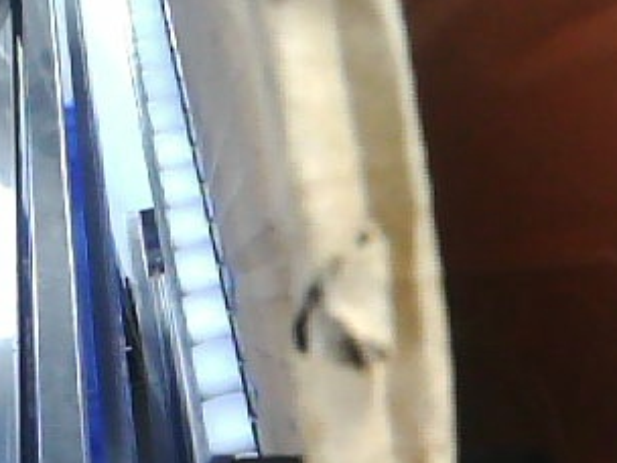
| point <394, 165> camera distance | 0.07 m |
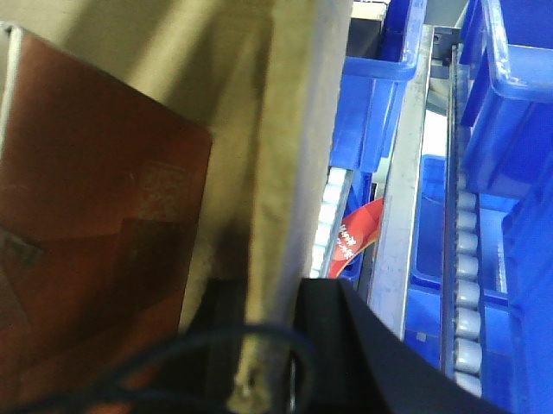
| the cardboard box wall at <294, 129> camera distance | 0.07 m |
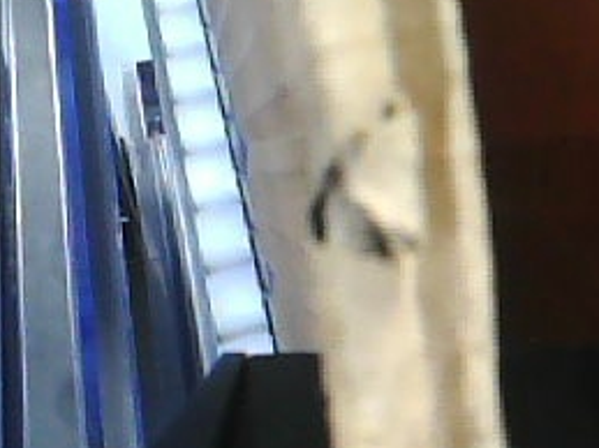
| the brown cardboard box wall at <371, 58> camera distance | 0.07 m |
